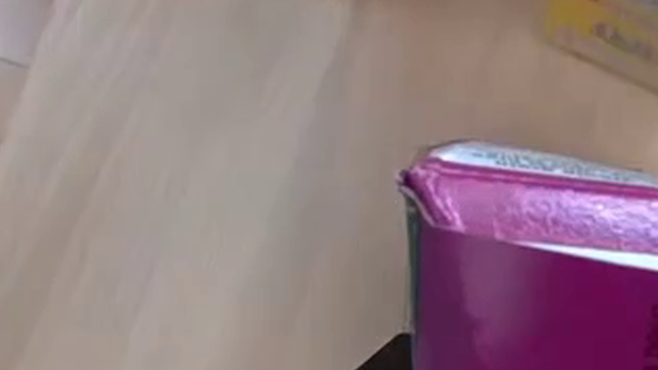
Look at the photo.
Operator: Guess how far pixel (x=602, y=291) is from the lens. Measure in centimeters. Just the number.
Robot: 5.7
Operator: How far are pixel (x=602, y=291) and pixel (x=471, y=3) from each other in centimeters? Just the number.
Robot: 15.0
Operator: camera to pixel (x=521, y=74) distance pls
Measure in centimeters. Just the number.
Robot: 18.8
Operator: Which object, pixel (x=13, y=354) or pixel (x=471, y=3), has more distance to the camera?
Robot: pixel (x=13, y=354)
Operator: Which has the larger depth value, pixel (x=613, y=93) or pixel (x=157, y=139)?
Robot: pixel (x=157, y=139)
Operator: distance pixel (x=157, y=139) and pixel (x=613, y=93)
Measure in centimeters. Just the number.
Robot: 13.4
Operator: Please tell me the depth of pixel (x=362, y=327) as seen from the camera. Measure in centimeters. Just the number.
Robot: 20.0
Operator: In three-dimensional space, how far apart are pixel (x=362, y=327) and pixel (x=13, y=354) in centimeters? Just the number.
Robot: 11.2
